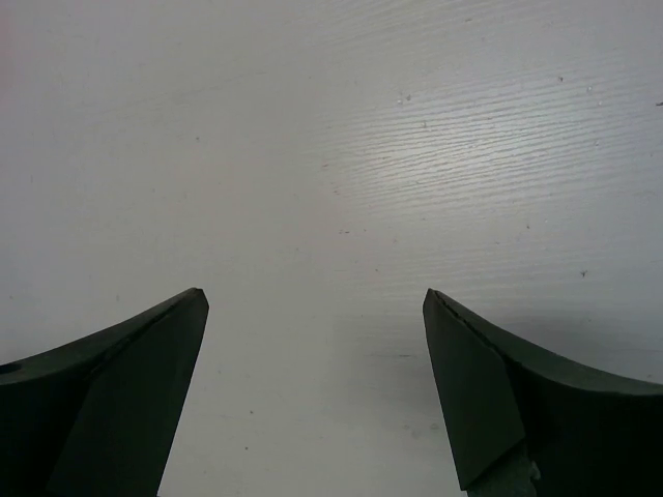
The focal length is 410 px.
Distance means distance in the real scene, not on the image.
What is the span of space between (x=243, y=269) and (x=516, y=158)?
22.2cm

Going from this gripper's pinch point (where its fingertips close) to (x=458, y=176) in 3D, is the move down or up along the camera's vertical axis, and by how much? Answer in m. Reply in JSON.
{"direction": "up", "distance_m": 0.067}

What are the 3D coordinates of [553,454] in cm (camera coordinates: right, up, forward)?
(3.6, -3.3, 6.5)

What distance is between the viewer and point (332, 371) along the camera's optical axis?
31.2 cm

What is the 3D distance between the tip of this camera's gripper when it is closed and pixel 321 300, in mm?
163

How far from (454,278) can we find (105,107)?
14.85 inches

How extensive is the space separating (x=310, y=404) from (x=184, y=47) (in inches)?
12.78

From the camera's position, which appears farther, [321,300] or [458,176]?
[321,300]

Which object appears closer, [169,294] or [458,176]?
[458,176]

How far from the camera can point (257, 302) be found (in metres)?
0.34

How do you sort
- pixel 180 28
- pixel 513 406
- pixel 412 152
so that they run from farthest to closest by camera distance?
pixel 180 28
pixel 412 152
pixel 513 406

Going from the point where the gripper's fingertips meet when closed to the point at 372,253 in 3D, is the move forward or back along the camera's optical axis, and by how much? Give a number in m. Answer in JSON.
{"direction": "forward", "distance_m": 0.142}

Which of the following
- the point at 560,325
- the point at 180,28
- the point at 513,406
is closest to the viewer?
the point at 513,406

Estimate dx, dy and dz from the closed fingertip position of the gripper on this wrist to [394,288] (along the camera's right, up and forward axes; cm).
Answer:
(5.0, -0.7, 13.6)

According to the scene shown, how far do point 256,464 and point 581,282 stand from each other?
292 millimetres

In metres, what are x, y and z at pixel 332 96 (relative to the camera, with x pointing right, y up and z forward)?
(0.000, 0.116, 0.297)

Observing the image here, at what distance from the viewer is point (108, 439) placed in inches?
3.37

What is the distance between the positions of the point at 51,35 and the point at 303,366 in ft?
1.46

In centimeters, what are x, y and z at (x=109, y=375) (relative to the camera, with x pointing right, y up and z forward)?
(-4.7, -2.6, 8.5)

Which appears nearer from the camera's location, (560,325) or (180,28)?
(560,325)

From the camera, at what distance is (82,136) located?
42.4cm

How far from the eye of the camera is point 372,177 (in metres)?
0.29

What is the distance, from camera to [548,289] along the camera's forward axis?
0.24 m

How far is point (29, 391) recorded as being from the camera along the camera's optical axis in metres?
0.06

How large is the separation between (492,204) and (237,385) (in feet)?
0.83

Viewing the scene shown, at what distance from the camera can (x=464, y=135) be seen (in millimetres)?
259

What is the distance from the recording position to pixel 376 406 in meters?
0.30
